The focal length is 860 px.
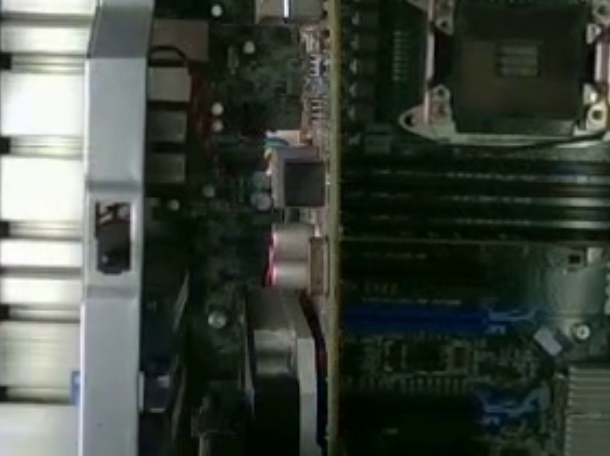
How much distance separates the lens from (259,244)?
15.24 inches

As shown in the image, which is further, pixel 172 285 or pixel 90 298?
pixel 172 285

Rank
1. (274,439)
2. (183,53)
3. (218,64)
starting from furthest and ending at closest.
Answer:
(218,64)
(183,53)
(274,439)

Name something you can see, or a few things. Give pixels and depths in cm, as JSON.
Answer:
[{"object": "gpu", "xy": [287, 361], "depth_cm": 14.8}]

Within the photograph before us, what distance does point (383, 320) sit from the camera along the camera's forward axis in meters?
0.39

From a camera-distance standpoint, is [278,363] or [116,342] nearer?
[278,363]

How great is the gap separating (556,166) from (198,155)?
0.527ft

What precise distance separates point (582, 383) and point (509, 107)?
12.8cm

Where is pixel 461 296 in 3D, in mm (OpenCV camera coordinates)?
(70, 30, 395)

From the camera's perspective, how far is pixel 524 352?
1.315 ft

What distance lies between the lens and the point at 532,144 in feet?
1.28

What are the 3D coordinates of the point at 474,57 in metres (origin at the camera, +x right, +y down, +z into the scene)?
(0.075, -0.076, 0.383)

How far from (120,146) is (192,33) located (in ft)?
0.42

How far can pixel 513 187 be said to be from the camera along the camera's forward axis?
0.39m

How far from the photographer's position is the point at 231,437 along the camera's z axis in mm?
138

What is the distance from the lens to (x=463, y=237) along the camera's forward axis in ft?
1.28

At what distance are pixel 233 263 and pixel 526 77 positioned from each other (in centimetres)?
15.5

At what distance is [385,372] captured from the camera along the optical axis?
0.40 m
